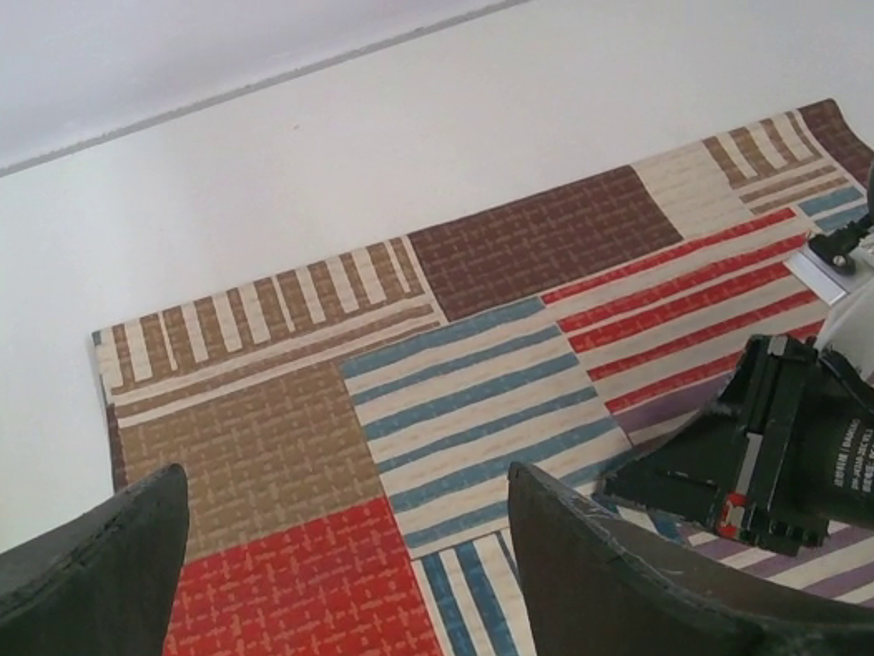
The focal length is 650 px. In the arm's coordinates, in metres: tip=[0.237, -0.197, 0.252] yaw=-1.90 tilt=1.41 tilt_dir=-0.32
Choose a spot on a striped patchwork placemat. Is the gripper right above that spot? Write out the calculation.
Striped patchwork placemat: at (344, 402)
Where the gripper would land: (395, 652)
Error right in the picture ≈ -0.027 m
Error up in the picture ≈ 0.160 m
Picture right, in the arm's axes = (cos(yaw), sin(yaw)) = (cos(-1.90), sin(-1.90)) = (-0.323, -0.946)
Picture up, in the arm's axes = (-sin(yaw), cos(yaw)) = (0.946, -0.323)
Move = error right · picture right + error up · picture up = -0.027 · (-0.323, -0.946) + 0.160 · (0.946, -0.323) = (0.160, -0.026) m
Goal = tip + move = (0.237, -0.197) + (0.160, -0.026) = (0.397, -0.223) m
Length of the move = √(0.160² + (-0.026)²) = 0.162 m
Lined up (within 0.02 m)? 0.162 ≥ 0.02, so no
